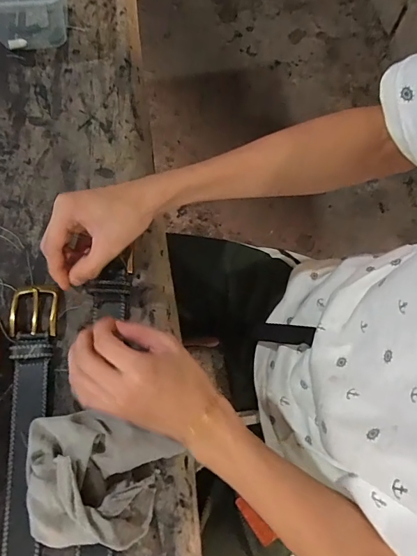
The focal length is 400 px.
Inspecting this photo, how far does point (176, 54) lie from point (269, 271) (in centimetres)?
119.6

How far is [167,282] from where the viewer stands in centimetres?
43.5

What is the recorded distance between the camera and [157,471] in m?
0.367

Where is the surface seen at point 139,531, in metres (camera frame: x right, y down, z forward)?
(-0.058, 0.212, 0.337)

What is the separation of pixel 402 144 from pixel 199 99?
1.216 metres

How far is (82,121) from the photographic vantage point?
1.526ft

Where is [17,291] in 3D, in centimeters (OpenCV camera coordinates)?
(-19.7, 1.4, 39.9)

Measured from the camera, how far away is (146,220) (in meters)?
0.365

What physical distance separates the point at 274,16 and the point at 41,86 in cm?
140.2

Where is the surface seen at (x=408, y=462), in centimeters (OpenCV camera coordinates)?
(12.1, 11.2, 25.8)

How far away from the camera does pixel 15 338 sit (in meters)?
0.384

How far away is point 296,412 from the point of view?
47.3 centimetres

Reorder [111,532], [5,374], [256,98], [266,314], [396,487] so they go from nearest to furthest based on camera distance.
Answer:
1. [396,487]
2. [111,532]
3. [5,374]
4. [266,314]
5. [256,98]

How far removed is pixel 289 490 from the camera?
1.068 ft

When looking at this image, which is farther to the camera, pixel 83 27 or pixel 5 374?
pixel 83 27

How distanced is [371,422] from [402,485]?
64 mm

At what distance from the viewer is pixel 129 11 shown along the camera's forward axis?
524 millimetres

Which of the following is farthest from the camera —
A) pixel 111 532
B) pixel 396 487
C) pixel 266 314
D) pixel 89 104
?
pixel 266 314

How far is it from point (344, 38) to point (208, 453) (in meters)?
1.666

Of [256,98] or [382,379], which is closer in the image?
[382,379]

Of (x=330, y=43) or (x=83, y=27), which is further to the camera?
(x=330, y=43)

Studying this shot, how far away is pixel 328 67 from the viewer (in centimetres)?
149.7

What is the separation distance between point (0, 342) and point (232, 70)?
1393 millimetres
